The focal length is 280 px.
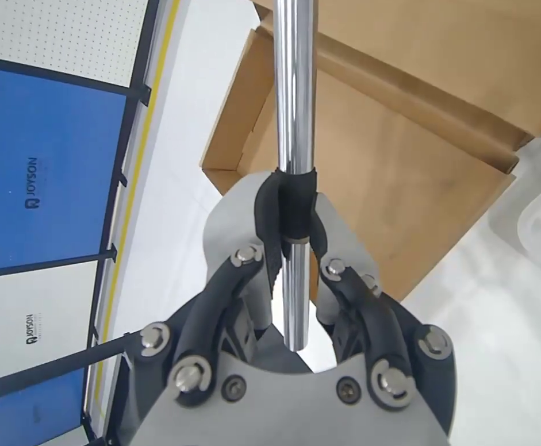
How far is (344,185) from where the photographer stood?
13.12 inches

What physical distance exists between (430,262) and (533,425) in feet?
0.629

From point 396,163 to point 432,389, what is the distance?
266mm

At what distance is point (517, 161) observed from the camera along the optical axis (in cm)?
18.4

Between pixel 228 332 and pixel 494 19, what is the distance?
21.1 centimetres

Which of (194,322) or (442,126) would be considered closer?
(194,322)

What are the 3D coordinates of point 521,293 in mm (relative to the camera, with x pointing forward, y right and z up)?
(238, 227, -65)

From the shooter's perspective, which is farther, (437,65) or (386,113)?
(386,113)

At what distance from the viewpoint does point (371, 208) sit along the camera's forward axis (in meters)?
0.315

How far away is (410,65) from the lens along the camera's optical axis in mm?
165

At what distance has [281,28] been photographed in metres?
0.092

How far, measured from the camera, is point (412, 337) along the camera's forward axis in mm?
76

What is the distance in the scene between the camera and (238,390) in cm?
6.6

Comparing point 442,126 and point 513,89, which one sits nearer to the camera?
point 513,89

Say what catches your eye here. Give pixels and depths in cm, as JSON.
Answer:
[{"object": "rod", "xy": [292, 37], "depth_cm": 9.2}]

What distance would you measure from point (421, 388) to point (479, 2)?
20.7 cm

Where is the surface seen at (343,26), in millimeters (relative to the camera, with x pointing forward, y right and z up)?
(190, 55, 148)

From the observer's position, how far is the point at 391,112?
11.23 inches
